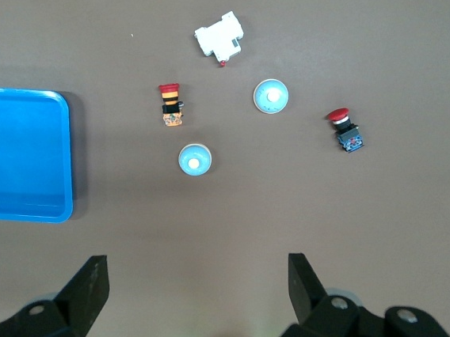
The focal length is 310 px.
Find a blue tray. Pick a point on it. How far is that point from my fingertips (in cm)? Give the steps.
Where the fingertips would meet: at (197, 259), depth ≈ 16.4 cm
Blue tray: at (16, 129), depth ≈ 60.8 cm
Ahead = object depth - fingertip depth = 60.8 - 16.4 = 44.4 cm
Right of the fingertips ≈ -39.3 cm
Down from the fingertips ≈ -9.8 cm
Total distance = √(ahead² + right² + down²) = √(44.4² + (-39.3)² + (-9.8)²) = 60.1 cm
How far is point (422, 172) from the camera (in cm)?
59.5
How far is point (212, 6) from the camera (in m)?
0.555
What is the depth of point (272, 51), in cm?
56.6
